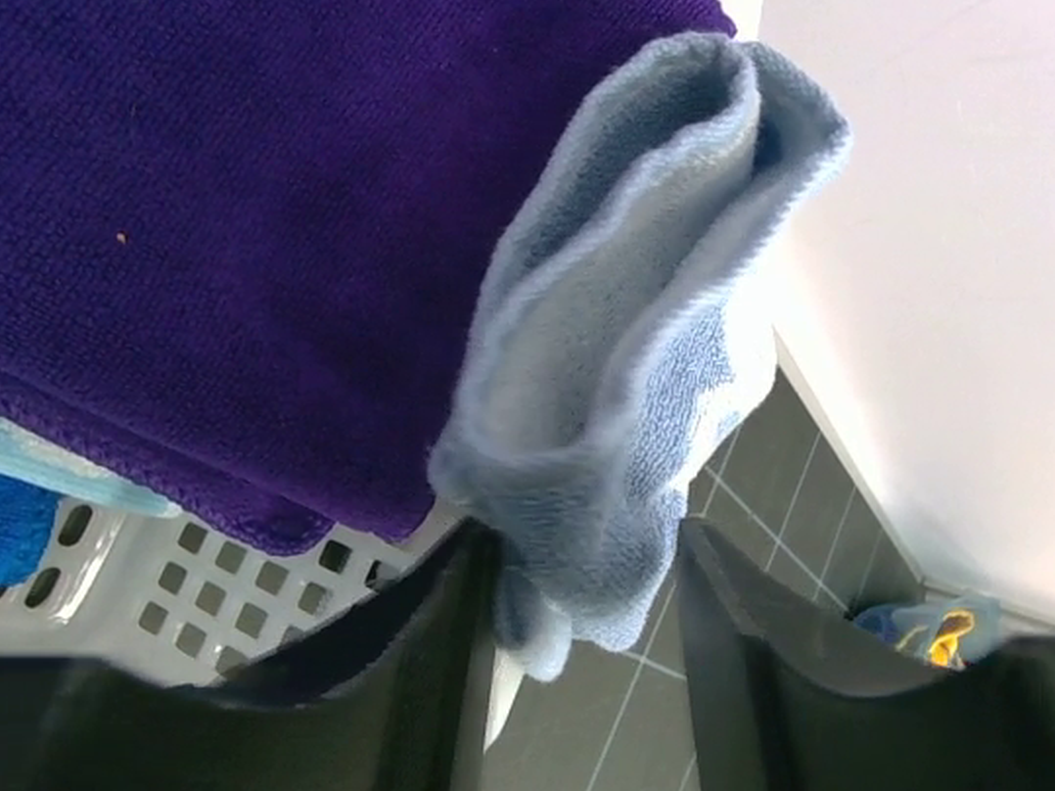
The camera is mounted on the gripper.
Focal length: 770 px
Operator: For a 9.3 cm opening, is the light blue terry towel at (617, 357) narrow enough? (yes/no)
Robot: Yes.
